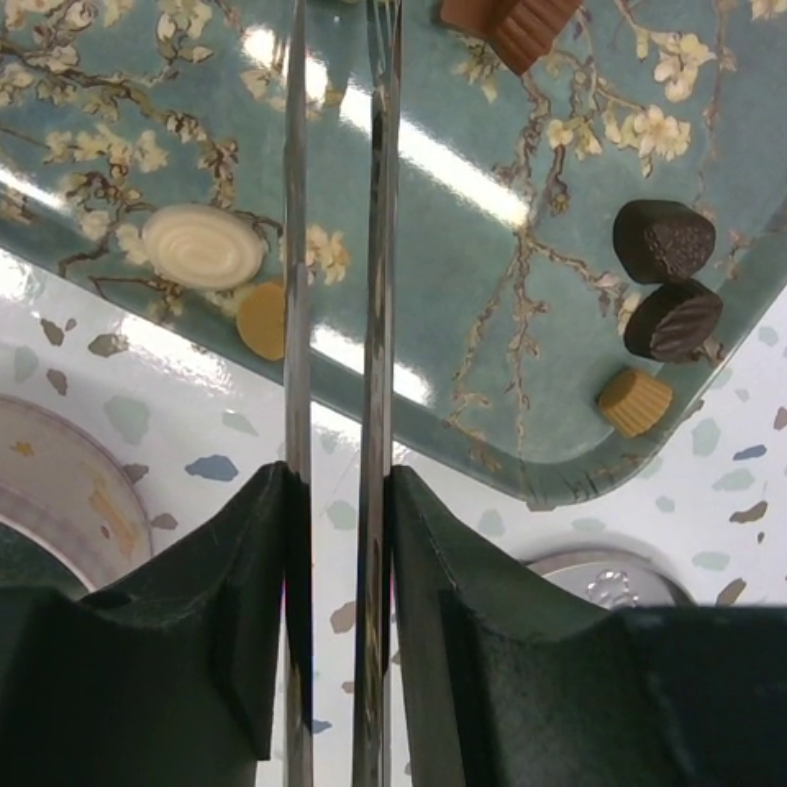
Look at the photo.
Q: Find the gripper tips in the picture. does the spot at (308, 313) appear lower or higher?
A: higher
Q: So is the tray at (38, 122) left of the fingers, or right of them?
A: left
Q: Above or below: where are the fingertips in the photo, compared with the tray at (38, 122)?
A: below
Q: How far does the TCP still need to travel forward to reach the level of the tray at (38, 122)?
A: 4.2in
